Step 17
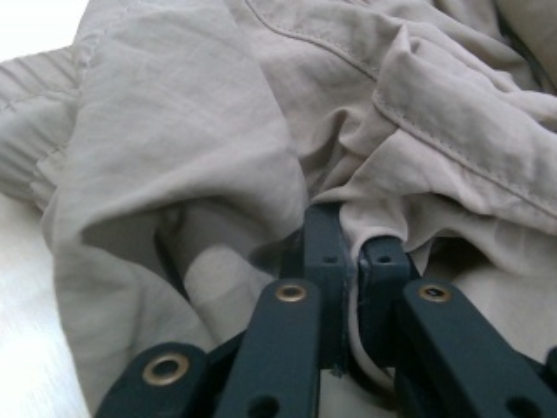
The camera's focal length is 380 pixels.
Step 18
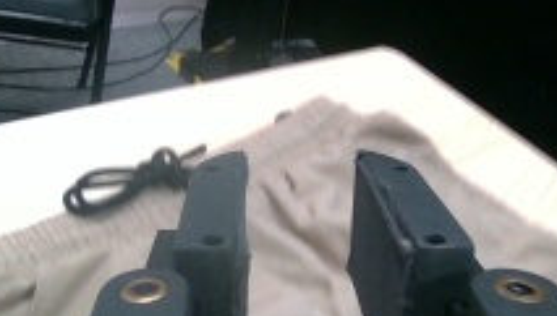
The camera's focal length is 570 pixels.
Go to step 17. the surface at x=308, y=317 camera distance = 6.7 cm
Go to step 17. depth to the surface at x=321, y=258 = 8.5 cm
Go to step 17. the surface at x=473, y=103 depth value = 8.8 cm
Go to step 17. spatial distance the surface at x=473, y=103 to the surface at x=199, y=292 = 8.3 cm
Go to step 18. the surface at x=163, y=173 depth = 37.8 cm
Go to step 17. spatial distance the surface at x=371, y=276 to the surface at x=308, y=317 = 2.0 cm
